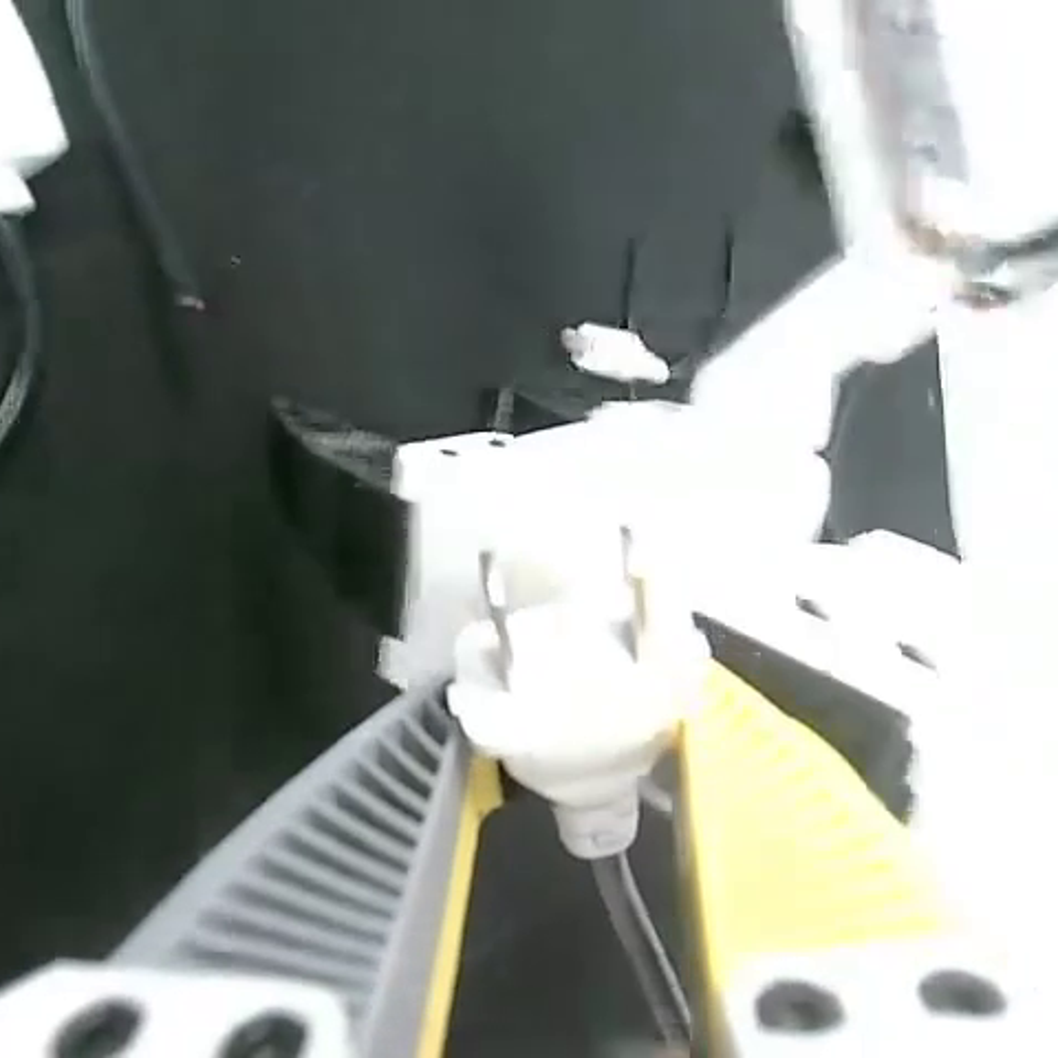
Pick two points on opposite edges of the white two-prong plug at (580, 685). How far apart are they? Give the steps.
Actual size ≈ 2.8 cm
Edges: (463, 631), (676, 729)
Apparent size = √((676 - 463)² + (729 - 631)²) = 234 px
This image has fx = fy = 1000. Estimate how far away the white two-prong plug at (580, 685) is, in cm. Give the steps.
Depth = focal length × actual size / apparent size = 1000 × 2.8 / 234 = 12.0 cm
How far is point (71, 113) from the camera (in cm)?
22.2
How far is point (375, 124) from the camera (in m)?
0.299
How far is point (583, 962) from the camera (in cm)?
30.7
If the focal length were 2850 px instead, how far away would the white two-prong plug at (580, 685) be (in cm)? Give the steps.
Depth = focal length × actual size / apparent size = 2850 × 2.8 / 234 = 34.1 cm
